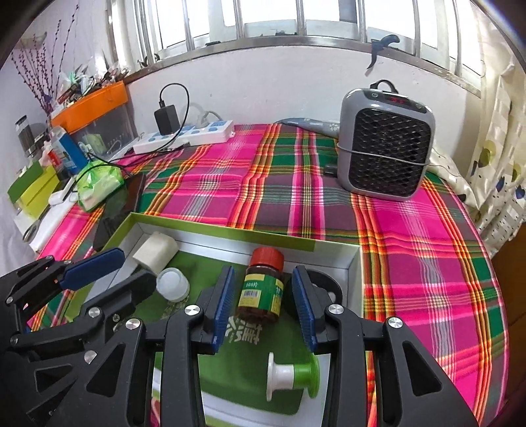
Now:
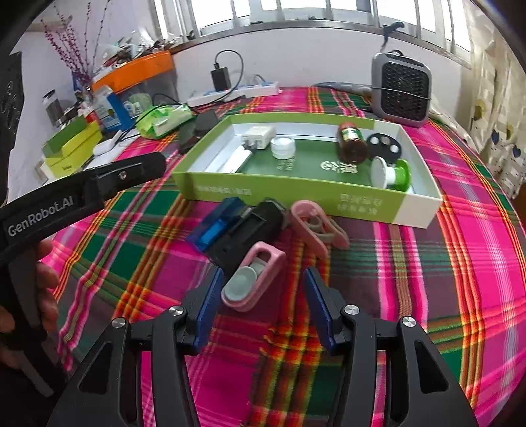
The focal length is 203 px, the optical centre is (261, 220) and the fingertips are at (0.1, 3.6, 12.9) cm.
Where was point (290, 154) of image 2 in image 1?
[180, 295]
